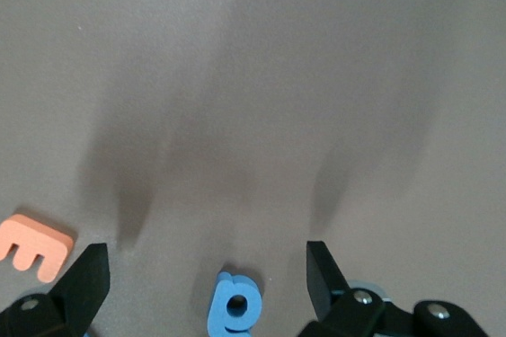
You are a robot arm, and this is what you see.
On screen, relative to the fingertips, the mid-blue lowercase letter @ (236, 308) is lower.
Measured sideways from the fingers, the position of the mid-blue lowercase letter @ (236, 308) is 1.4cm right.
